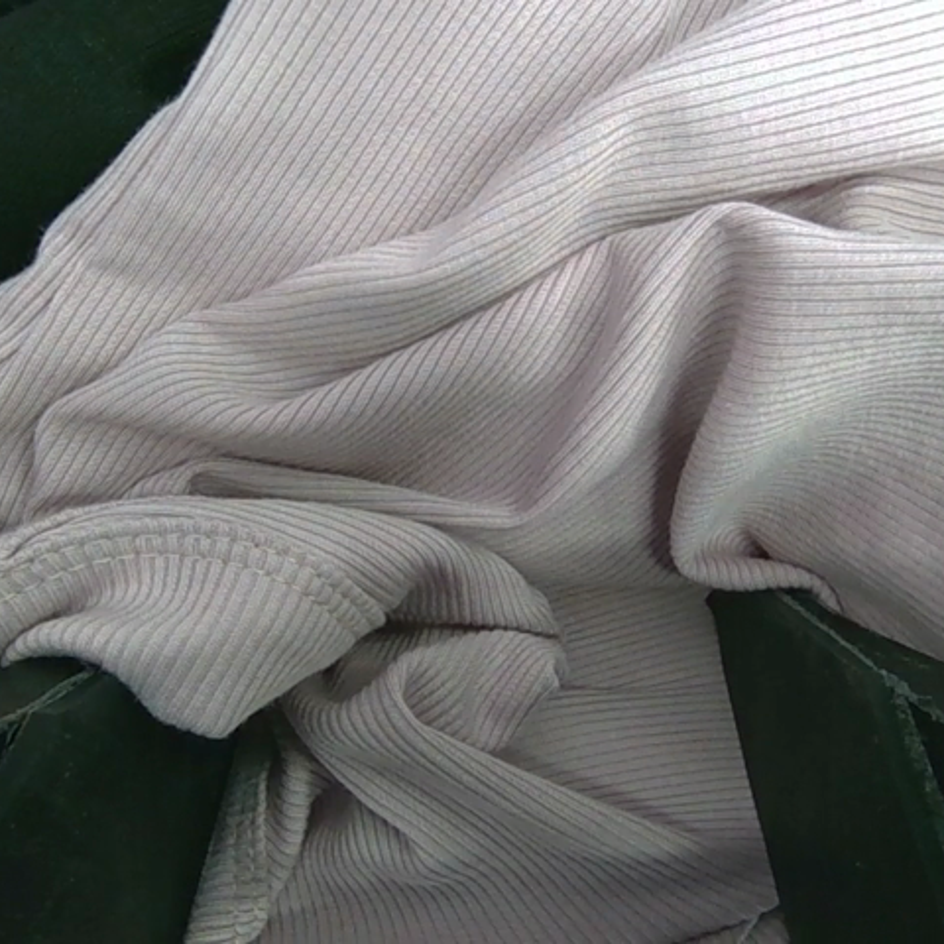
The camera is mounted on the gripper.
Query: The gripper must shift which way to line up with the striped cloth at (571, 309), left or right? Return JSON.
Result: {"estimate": "right"}
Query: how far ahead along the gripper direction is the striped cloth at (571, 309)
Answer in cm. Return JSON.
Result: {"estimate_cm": 0.5}
